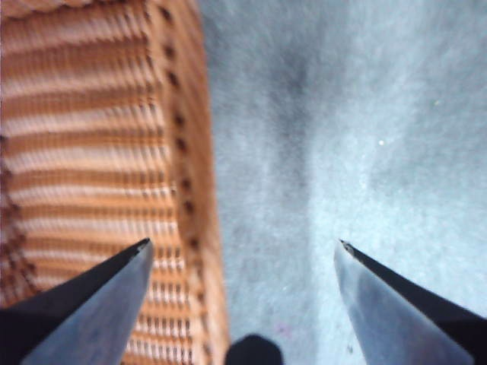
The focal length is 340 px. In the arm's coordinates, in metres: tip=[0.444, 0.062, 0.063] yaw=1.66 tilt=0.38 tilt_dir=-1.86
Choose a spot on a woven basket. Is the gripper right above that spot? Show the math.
Woven basket: at (107, 156)
Spot straight below the gripper: (278, 214)
Error right in the picture ≈ -0.090 m
Error up in the picture ≈ 0.026 m
Picture right, in the arm's axes = (cos(yaw), sin(yaw)) = (cos(1.66), sin(1.66)) = (-0.089, 0.996)
Picture up, in the arm's axes = (-sin(yaw), cos(yaw)) = (-0.996, -0.089)
Move = error right × picture right + error up × picture up = -0.090 × (-0.089, 0.996) + 0.026 × (-0.996, -0.089) = (-0.018, -0.092) m
New position = tip + move = (0.444, 0.062) + (-0.018, -0.092) = (0.426, -0.030) m
Distance to move = √((-0.018)² + (-0.092)²) = 0.094 m
Lined up (within 0.02 m)? 0.094 ≥ 0.02, so no
